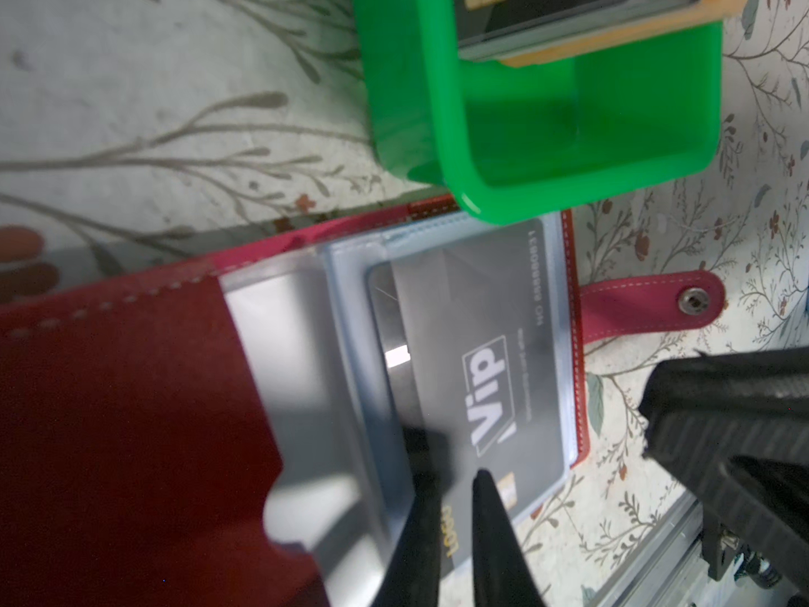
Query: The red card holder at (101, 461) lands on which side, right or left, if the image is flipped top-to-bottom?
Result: Left.
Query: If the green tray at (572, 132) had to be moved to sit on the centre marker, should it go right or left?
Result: Left.
